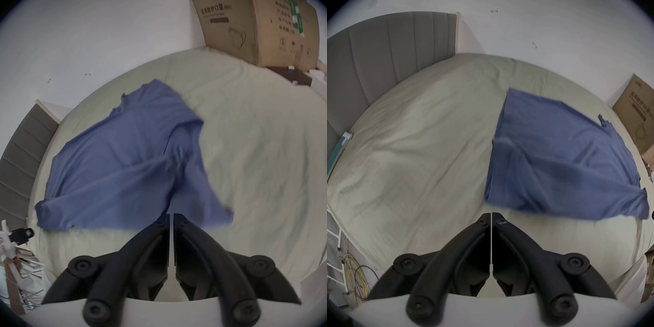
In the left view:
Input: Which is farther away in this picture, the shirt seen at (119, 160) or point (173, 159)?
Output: shirt seen at (119, 160)
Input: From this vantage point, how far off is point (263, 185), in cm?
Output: 14.2
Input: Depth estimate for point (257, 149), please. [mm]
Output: 170
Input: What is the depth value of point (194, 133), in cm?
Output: 22.9
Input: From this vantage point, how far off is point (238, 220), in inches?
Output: 5.3
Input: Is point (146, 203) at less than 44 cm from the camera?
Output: yes
